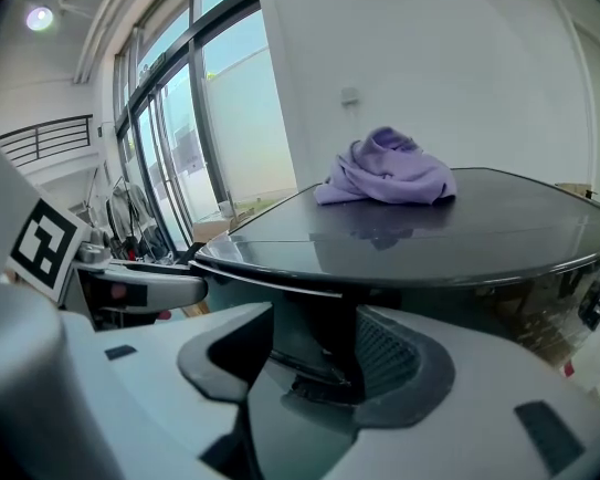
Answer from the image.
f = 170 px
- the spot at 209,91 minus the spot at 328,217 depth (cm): 94
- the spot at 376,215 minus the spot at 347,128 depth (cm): -55
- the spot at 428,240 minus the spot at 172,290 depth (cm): -3
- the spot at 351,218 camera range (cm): 15
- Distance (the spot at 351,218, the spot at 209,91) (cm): 187
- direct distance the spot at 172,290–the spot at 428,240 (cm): 21
